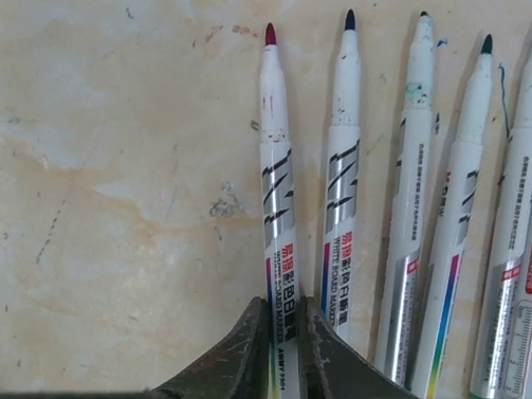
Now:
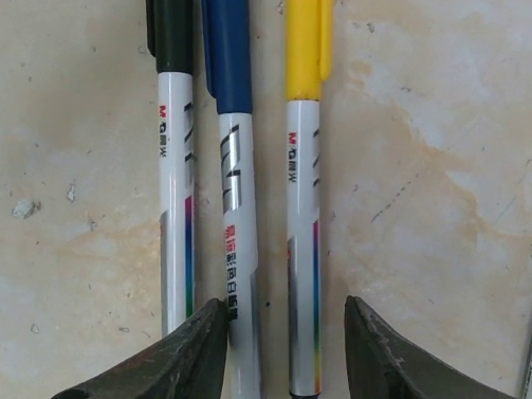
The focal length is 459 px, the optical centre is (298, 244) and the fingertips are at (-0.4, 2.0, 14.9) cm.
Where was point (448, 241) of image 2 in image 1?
[126, 255]
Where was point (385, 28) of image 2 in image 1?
out of view
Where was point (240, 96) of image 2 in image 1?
out of view
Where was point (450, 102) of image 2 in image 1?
[66, 117]
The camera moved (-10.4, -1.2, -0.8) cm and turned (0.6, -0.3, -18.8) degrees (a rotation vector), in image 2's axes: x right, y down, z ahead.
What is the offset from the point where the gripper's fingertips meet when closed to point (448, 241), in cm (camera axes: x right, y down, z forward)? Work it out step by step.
In image 1: (126, 255)
Lens distortion: small
With the camera's turn undone = (126, 255) rotated by (-0.6, 0.3, 18.8) degrees = (134, 204)
Disparity in x = 134 - 448 = -314 px
Pixels from centre = 134 - 298 = -164 px
Depth = (focal length * move right - pixels from centre * move ahead) / disparity = (459 * (-10.4) - (-164) * (-0.8)) / (-314) = (-4773.6 - 131.2) / (-314) = -4904.8 / (-314) = 15.6 cm
Right of the camera = (x - centre x) * depth / focal length = (448 - 298) * 15.6 / 459 = 5.1 cm
Down from the camera = (y - centre y) * depth / focal length = (241 - 244) * 15.6 / 459 = -0.1 cm
Offset = (right, down, depth) - fingertips = (5.1, -0.1, 15.6) - (-0.4, 2.0, 14.9) = (5.5, -2.1, 0.7) cm
Between the fingers? no
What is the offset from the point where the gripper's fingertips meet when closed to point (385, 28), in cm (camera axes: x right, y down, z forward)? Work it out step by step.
In image 1: out of view, so can't triangulate
Depth by eye ≈ 14.3 cm
Right of the camera = (x - centre x) * depth / focal length = (385 - 298) * 14.3 / 459 = 2.7 cm
Down from the camera = (y - centre y) * depth / focal length = (28 - 244) * 14.3 / 459 = -6.7 cm
Offset = (right, down, depth) - fingertips = (2.7, -6.7, 14.3) - (-0.4, 2.0, 14.9) = (3.1, -8.7, -0.6) cm
Between the fingers? no
